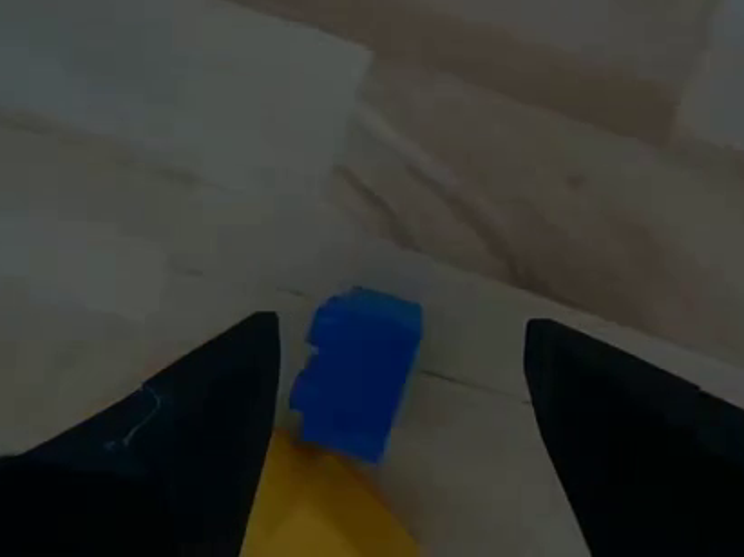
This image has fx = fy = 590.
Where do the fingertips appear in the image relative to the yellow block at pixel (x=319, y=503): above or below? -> above
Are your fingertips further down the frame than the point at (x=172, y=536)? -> no
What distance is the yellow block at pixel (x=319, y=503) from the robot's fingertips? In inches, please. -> 2.2
